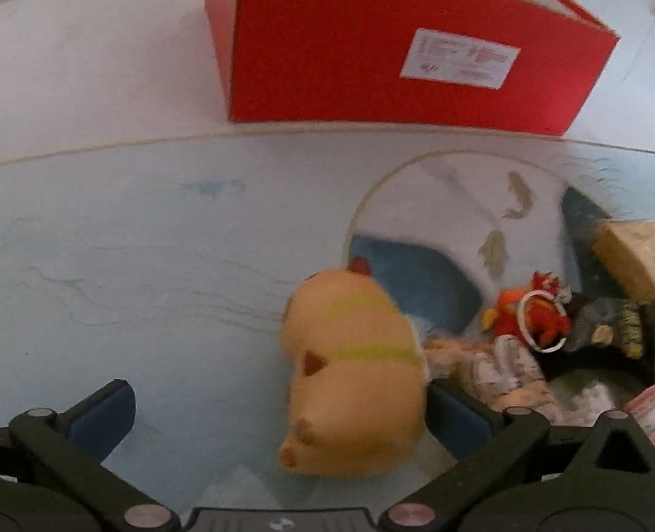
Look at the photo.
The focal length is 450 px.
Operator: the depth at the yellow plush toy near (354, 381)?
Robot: 0.121 m
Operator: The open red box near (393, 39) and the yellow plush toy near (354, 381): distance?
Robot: 0.194 m
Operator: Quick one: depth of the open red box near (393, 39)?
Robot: 0.228 m
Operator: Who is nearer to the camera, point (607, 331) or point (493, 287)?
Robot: point (607, 331)
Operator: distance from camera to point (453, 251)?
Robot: 0.228 m
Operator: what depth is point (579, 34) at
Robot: 0.242 m
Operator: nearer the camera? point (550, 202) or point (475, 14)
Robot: point (475, 14)
